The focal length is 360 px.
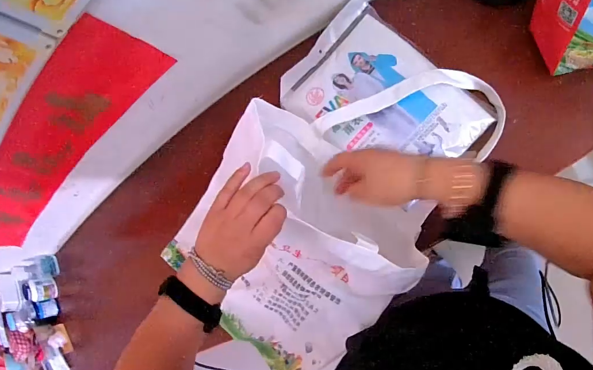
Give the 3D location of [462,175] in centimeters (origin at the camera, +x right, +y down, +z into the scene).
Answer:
(14.5, -0.8, 28.7)

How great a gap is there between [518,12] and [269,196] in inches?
18.08

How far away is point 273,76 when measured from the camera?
61.3 centimetres

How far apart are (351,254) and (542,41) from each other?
367 mm

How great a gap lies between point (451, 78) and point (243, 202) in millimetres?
304

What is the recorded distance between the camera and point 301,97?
50.5 cm

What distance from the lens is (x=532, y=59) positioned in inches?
15.75

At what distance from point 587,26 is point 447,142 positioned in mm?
233

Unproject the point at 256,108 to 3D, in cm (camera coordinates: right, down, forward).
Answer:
(-5.1, -9.3, 42.5)

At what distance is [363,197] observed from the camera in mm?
374

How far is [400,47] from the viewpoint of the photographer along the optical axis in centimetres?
44.1

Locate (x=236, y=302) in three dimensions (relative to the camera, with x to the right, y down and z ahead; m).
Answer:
(-0.104, 0.190, 0.556)

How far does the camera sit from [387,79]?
1.461ft

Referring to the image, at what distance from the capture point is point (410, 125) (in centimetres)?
42.9

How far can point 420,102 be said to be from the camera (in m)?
0.425

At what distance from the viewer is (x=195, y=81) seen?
51.7cm
